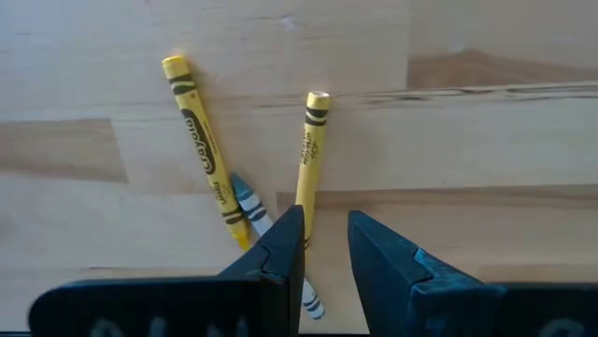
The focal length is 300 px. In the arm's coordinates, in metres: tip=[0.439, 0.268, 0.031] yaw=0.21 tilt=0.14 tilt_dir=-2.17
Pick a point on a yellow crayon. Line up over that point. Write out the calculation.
Yellow crayon: pixel (175, 65)
Spot straight below the gripper: (335, 179)
Gap right in the picture ≈ -0.064 m
Gap up in the picture ≈ 0.049 m
Picture right, in the arm's axes = (cos(yaw), sin(yaw)) = (cos(0.21), sin(0.21)) = (0.978, 0.208)
Picture up, in the arm's axes = (-sin(yaw), cos(yaw)) = (-0.208, 0.978)
Move = gap right × picture right + gap up × picture up = -0.064 × (0.978, 0.208) + 0.049 × (-0.208, 0.978) = (-0.073, 0.035) m
New position = tip + move = (0.439, 0.268) + (-0.073, 0.035) = (0.366, 0.303) m
Distance to move = √((-0.073)² + 0.035²) = 0.081 m
Lined up already (within 0.02 m)? 0.081 ≥ 0.02, so no
